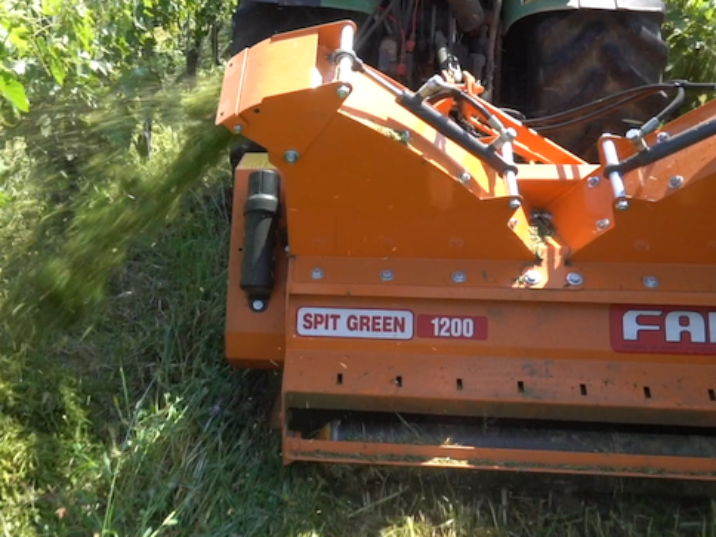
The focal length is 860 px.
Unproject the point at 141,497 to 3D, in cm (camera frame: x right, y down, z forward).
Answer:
(-62, 66, 245)

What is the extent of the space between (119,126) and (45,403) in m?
1.19

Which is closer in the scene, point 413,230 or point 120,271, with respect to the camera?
point 413,230

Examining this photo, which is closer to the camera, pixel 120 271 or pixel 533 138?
pixel 533 138

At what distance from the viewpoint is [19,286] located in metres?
3.02

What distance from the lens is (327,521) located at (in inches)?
96.9

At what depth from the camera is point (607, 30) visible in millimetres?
3261

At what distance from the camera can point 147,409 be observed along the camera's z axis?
2.77 m

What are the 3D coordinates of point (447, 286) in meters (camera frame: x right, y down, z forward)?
(0.25, 0.05, 2.43)

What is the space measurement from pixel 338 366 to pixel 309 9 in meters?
1.56

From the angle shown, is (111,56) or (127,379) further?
(111,56)

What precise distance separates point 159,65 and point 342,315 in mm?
1984

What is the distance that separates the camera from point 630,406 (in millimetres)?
2385

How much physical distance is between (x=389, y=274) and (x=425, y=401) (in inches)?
14.4

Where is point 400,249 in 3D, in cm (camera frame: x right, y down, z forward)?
(12, -5, 243)

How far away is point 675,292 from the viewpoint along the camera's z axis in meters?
2.42

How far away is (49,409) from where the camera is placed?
271 centimetres

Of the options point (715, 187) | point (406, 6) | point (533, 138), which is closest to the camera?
point (715, 187)

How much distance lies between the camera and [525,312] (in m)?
2.44

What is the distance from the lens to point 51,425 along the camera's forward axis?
2.70 meters

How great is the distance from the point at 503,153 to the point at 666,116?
72 cm

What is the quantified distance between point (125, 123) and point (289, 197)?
1371 mm

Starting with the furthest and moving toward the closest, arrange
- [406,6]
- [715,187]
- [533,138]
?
[406,6]
[533,138]
[715,187]
